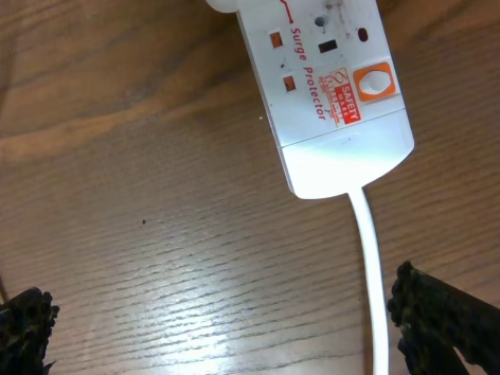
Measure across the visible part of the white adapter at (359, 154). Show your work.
Actual size ≈ 6.5 cm
Edges: (289, 186), (410, 132)
Size in the image = √((410 − 289)² + (186 − 132)²) = 133 px
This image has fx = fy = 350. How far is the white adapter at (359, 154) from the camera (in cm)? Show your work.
Depth = focal length × actual size ÷ size in the image = 350 × 6.5 ÷ 133 = 17.1 cm
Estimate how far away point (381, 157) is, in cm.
16.8
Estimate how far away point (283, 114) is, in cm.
17.0
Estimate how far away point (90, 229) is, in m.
0.214
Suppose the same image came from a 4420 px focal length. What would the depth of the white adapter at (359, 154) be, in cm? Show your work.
Depth = focal length × actual size ÷ size in the image = 4420 × 6.5 ÷ 133 = 216.0 cm
